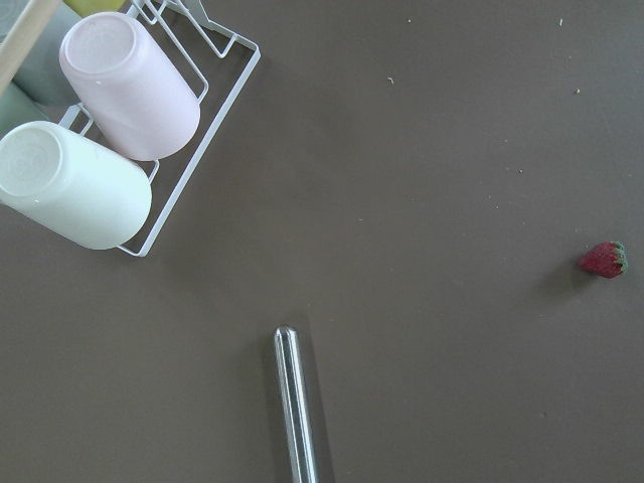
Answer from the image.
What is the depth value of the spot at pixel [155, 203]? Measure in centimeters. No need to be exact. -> That's 44 cm.
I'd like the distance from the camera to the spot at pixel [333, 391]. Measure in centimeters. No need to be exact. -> I'd estimate 42 cm.
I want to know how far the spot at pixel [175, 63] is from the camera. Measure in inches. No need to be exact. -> It's roughly 18 in from the lens.
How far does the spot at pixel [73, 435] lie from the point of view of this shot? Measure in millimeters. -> 420 mm or so.
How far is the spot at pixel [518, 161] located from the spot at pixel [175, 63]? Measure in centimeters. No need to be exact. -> The distance is about 34 cm.
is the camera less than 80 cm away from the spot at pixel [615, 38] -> Yes.
